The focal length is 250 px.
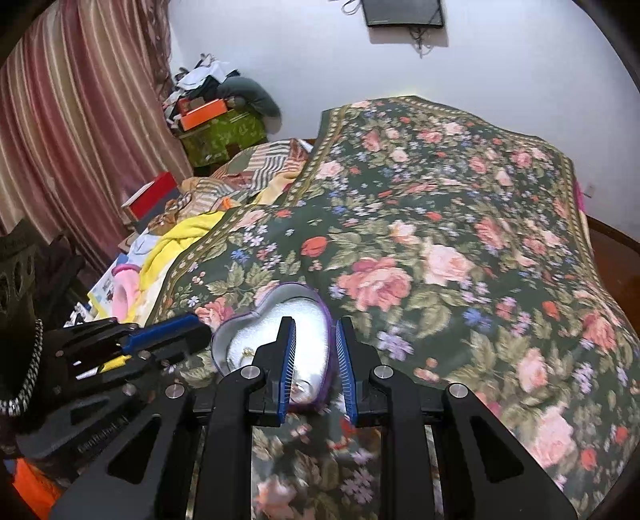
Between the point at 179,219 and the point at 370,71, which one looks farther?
the point at 370,71

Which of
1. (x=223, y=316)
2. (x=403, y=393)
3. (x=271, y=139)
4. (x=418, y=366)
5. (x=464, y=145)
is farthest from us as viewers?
(x=271, y=139)

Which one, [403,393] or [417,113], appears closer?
[403,393]

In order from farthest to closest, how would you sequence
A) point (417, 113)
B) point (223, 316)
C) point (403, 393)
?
point (417, 113) > point (223, 316) > point (403, 393)

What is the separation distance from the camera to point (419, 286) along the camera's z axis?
0.202 meters

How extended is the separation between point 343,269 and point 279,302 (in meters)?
0.065

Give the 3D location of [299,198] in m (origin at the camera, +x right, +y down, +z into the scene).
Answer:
(-0.025, -0.129, 0.471)

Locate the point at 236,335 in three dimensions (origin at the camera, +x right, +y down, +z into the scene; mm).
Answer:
(-65, 61, 200)

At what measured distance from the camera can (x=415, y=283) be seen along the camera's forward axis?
204 millimetres

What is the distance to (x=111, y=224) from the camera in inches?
47.19

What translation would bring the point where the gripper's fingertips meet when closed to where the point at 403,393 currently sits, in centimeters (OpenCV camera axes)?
(2.8, 0.4, -6.3)

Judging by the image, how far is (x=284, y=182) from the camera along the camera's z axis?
579mm

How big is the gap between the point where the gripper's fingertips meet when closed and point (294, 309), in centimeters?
7.7

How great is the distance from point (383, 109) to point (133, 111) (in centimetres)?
164.9

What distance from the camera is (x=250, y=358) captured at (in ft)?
0.595

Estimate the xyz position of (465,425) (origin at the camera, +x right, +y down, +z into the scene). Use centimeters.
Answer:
(4.4, 4.6, 4.9)

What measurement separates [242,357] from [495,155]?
636mm

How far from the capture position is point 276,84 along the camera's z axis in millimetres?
1291

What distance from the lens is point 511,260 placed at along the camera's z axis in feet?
0.764

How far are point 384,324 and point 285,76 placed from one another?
1.635m

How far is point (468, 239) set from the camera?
0.793ft

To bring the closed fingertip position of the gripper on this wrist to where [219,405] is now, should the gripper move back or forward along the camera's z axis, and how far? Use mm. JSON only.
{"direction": "back", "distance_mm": 68}

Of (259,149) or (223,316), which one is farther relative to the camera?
(259,149)

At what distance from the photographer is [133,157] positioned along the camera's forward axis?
1250 mm

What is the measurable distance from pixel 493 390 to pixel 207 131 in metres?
1.638

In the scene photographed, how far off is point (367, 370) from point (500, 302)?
16.4 cm

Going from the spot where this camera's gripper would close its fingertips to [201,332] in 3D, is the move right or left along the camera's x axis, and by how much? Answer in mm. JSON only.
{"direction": "left", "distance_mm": 69}
